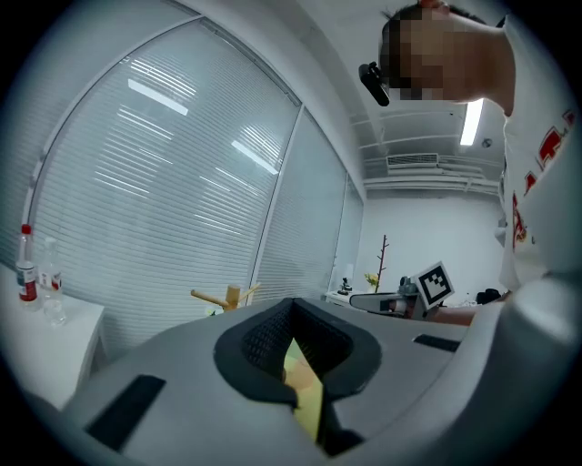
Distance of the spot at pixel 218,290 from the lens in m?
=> 0.61 meters
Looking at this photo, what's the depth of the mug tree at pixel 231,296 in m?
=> 0.20 meters
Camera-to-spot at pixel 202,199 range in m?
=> 0.53 meters
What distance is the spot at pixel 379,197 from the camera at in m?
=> 2.50 meters
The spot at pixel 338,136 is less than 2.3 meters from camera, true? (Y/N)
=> Y
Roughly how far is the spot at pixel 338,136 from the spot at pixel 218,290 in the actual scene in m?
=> 1.97 meters
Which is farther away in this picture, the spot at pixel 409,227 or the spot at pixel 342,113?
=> The spot at pixel 409,227
